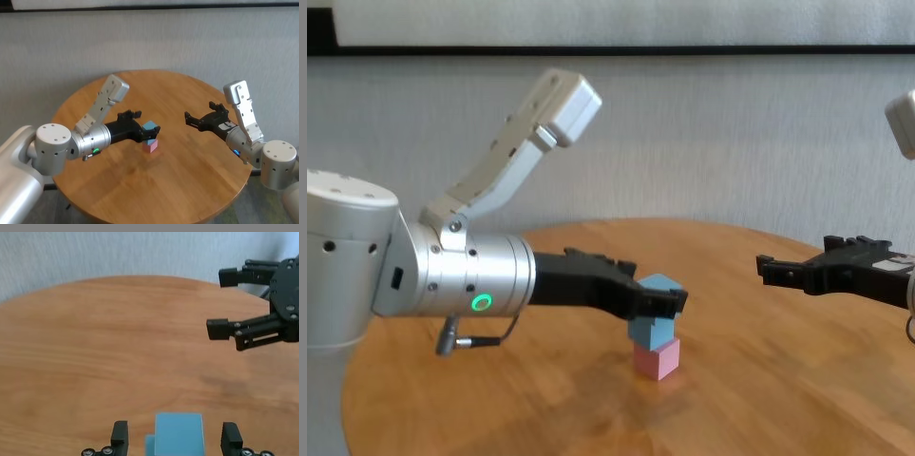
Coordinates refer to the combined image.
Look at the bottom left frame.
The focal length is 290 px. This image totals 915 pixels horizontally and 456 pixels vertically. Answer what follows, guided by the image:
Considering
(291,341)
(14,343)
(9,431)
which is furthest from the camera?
(14,343)

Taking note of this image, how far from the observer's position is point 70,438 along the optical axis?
27.3 cm

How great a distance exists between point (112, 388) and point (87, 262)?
0.319 metres

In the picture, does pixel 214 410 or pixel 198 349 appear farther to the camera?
pixel 198 349

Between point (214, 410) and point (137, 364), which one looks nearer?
point (214, 410)

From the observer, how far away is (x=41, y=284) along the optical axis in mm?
490

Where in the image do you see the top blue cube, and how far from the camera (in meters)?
(178, 440), 0.162 meters

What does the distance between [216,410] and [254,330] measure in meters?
0.105

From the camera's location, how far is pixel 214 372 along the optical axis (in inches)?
12.90

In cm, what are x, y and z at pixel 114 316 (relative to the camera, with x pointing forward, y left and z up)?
(40.9, 4.9, 3.9)

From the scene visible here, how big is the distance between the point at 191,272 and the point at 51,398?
0.682m

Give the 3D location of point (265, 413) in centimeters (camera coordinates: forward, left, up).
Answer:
(28.4, -11.9, -7.1)

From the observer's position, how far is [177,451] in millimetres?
158

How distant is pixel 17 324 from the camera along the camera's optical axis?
1.326ft

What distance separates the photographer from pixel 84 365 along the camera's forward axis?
342mm

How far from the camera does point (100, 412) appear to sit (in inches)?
11.55

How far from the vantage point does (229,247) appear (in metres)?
1.035

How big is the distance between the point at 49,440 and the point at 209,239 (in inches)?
31.29
